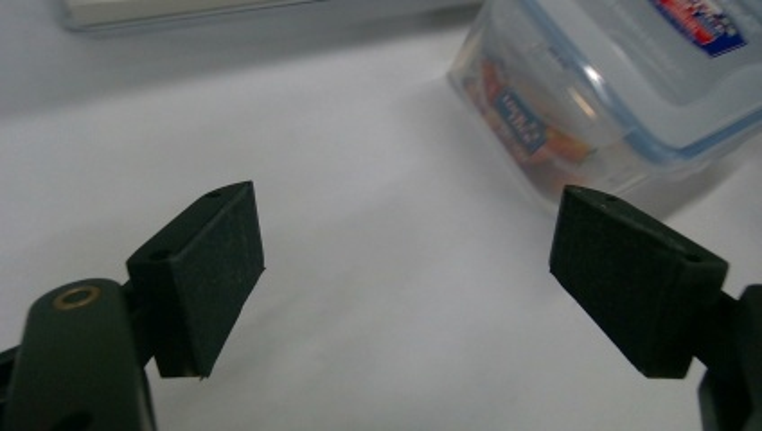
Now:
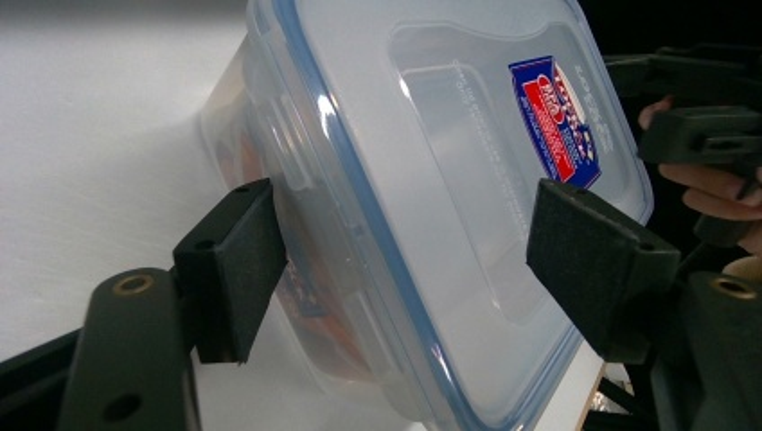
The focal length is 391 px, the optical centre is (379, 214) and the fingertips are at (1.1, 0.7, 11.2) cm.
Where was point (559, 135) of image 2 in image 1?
[693, 19]
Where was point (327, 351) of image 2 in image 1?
[548, 170]
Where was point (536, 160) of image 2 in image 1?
[673, 31]
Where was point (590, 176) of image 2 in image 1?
[732, 44]
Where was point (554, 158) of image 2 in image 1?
[690, 31]
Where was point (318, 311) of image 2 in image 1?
[542, 140]
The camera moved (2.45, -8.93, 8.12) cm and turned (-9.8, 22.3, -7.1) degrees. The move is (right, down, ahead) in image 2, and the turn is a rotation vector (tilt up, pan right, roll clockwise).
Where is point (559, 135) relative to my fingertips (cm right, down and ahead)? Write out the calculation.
Match in image 1: (693, 19)
Lens distortion: small
Corrected for the turn = (693, 19) rotated by (9.8, -22.3, 7.1) degrees = (531, 8)
Parallax in y = 8 - 135 = -127 px
Pixels from centre = 8 - 214 = -206 px
Depth = (focal length × move down - pixels from centre × move ahead) / parallax = (391 × (-8.93) - (-206) × 8.12) / (-127) = (-3491.63 - (-1672.72)) / (-127) = -1818.91 / (-127) = 14.3 cm
Right of the camera = (x - centre x) × depth / focal length = (559 - 379) × 14.3 / 391 = 6.6 cm
Down from the camera = (y - centre y) × depth / focal length = (135 - 214) × 14.3 / 391 = -2.9 cm
From the fingertips = (right, down, depth) - fingertips = (6.6, -2.9, 14.3) - (1.1, 0.7, 11.2) = (5.5, -3.6, 3.1) cm
Between the fingers? no
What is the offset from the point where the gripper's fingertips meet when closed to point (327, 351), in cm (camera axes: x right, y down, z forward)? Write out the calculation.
Match in image 1: (548, 170)
Lens distortion: small
Corrected for the turn = (548, 170) rotated by (9.8, -22.3, 7.1) degrees = (397, 118)
Parallax in y = 118 - 351 = -233 px
Pixels from centre = 118 - 214 = -96 px
Depth = (focal length × move down - pixels from centre × move ahead) / parallax = (391 × (-8.93) - (-96) × 8.12) / (-233) = (-3491.63 - (-779.52)) / (-233) = -2712.11 / (-233) = 11.6 cm
Right of the camera = (x - centre x) × depth / focal length = (327 - 379) × 11.6 / 391 = -1.5 cm
Down from the camera = (y - centre y) × depth / focal length = (351 - 214) × 11.6 / 391 = 4.1 cm
From the fingertips = (right, down, depth) - fingertips = (-1.5, 4.1, 11.6) - (1.1, 0.7, 11.2) = (-2.6, 3.4, 0.4) cm
Between the fingers? no
